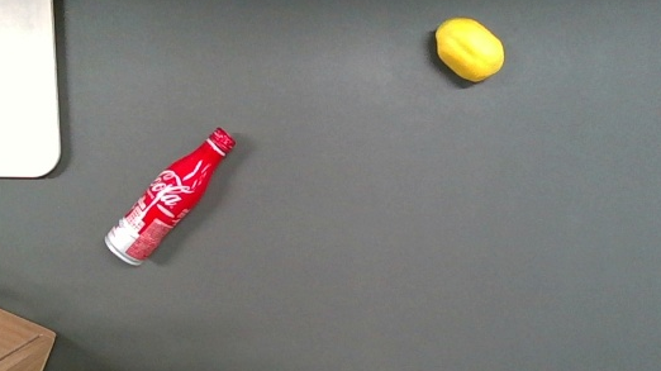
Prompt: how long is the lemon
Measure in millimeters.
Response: I'd guess 83 millimeters.

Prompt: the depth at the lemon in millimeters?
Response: Somewhere near 537 millimeters.

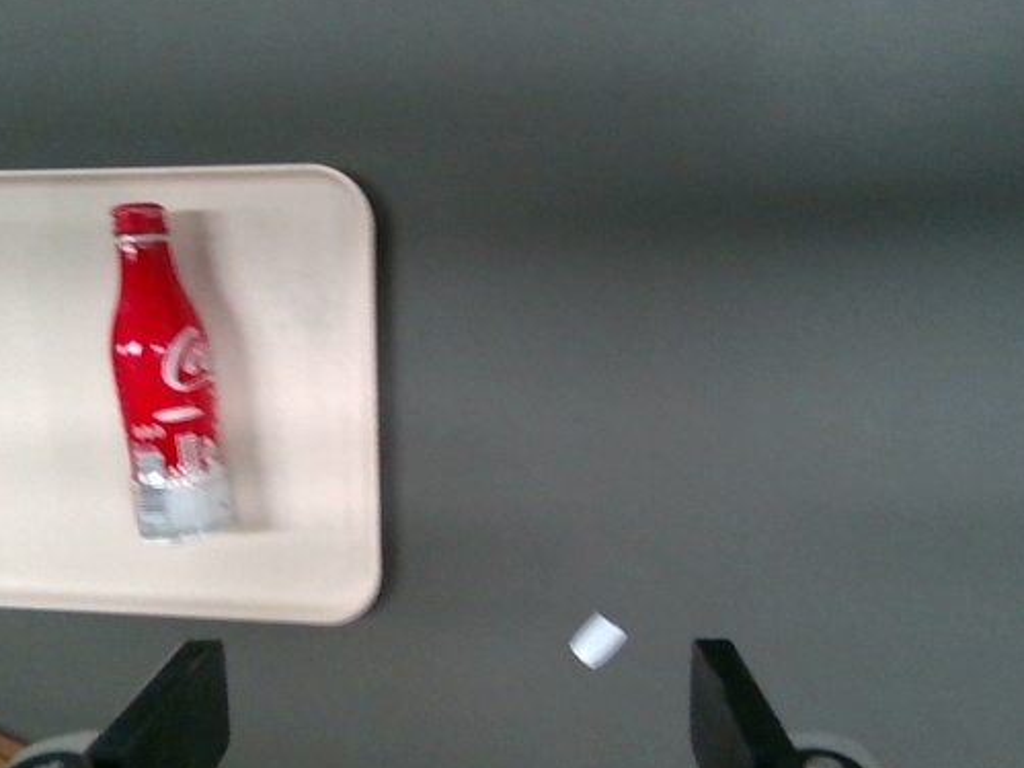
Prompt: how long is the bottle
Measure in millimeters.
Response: I'd guess 192 millimeters.

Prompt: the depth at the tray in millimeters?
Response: Somewhere near 473 millimeters.

